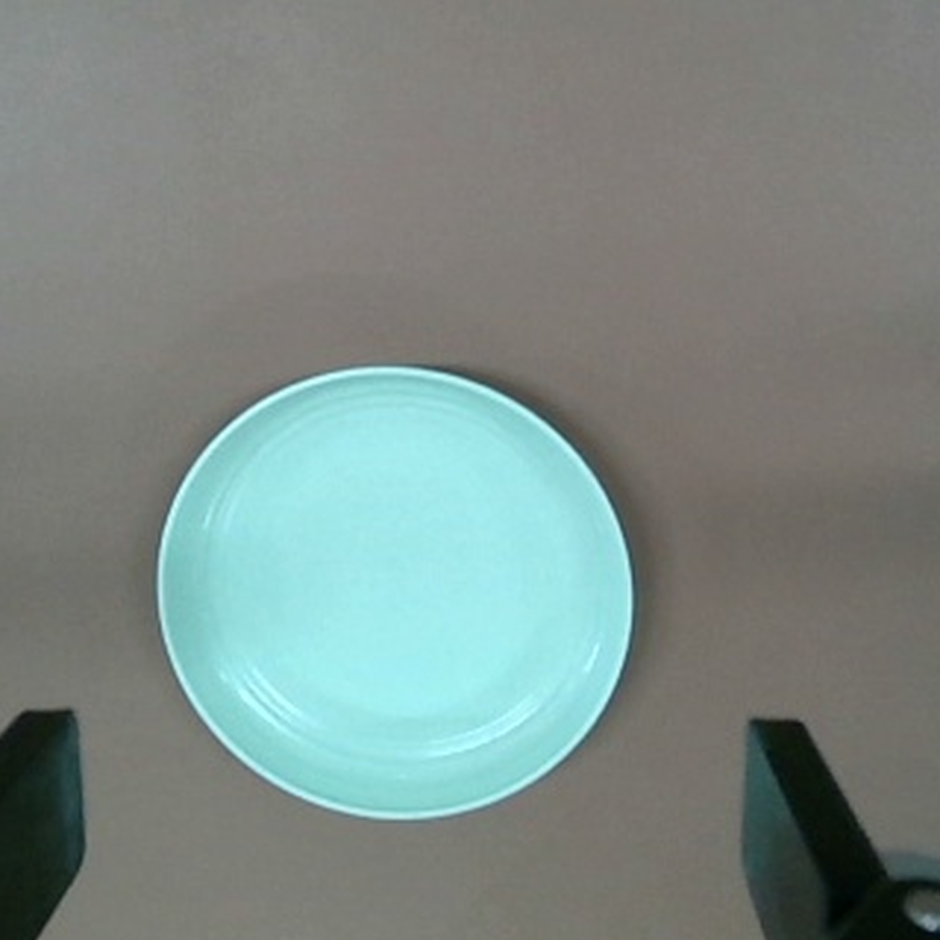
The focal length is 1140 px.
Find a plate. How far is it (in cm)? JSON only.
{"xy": [395, 588], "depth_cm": 49.1}
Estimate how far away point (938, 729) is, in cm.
48.8
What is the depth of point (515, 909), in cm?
51.5
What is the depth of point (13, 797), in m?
0.13
